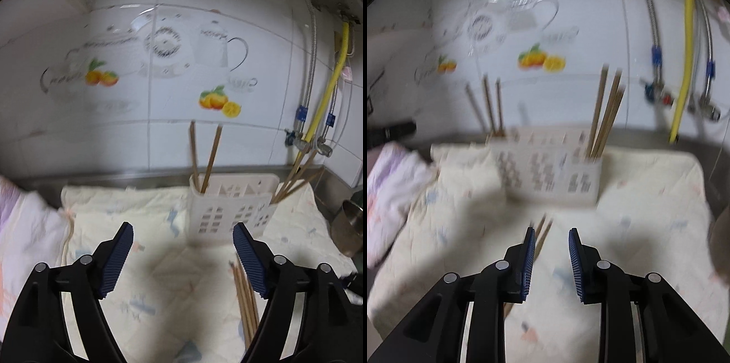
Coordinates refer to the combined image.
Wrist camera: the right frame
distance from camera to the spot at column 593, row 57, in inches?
~10.7 in
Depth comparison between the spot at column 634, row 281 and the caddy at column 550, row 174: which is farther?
The caddy at column 550, row 174
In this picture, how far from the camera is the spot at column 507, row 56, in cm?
~29.4 cm
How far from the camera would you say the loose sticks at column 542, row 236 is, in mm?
~284 mm
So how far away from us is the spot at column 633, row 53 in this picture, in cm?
~24.6 cm
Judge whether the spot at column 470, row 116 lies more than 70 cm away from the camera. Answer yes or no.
No
